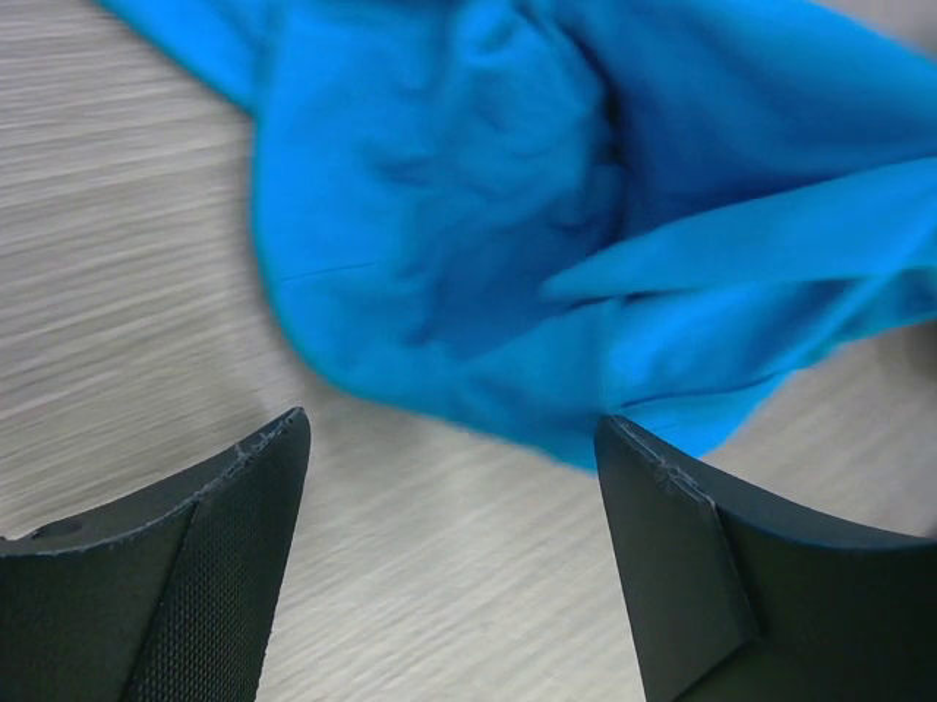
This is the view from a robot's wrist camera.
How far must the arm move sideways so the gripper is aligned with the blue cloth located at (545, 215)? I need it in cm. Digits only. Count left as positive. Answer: -3.6
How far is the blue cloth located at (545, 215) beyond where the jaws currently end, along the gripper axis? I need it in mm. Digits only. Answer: 119
